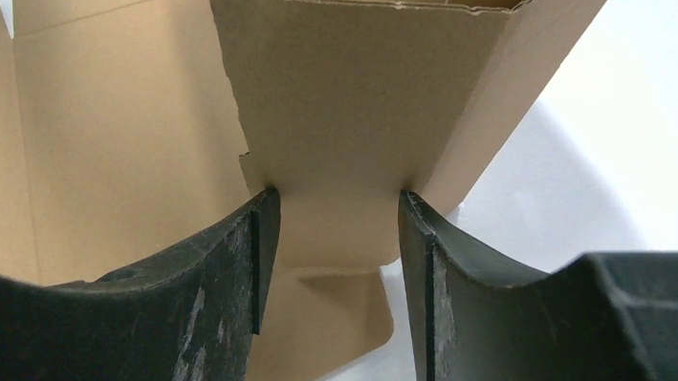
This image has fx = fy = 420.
**Question:** left/right distance from the fingertips to the cardboard at (350, 79)
Measure in centimeters. Use a full sentence.
**Answer:** The lateral offset of the cardboard at (350, 79) from the gripper fingertips is 0.5 cm right.

